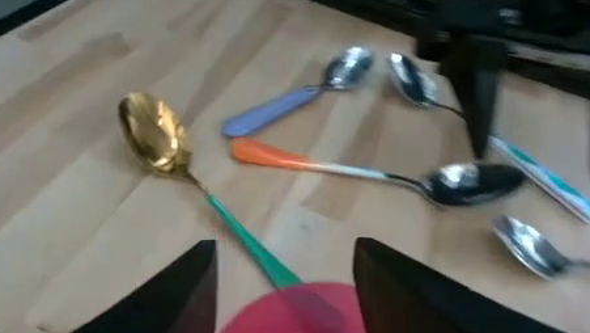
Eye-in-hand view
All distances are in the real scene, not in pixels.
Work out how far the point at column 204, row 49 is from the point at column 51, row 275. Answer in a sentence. The segment joining the point at column 204, row 49 and the point at column 51, row 275 has a length of 0.243 m.
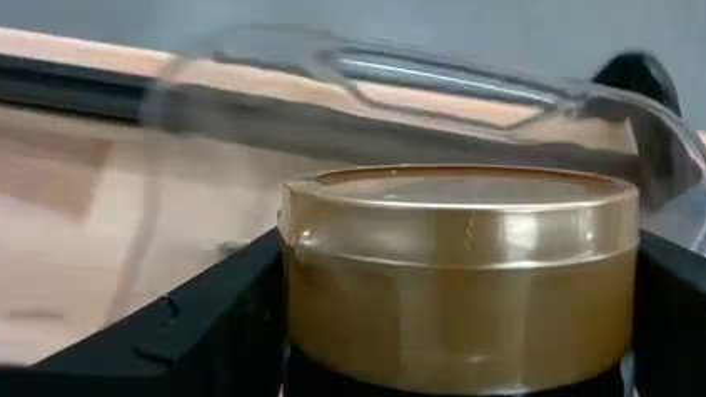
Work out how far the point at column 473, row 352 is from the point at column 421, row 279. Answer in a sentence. The segment joining the point at column 473, row 352 and the point at column 421, row 279 has a length of 0.012 m.
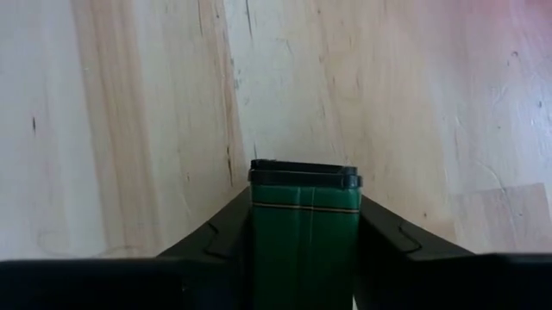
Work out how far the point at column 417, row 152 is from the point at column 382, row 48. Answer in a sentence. The segment joining the point at column 417, row 152 and the point at column 382, row 48 has a length of 0.051 m.
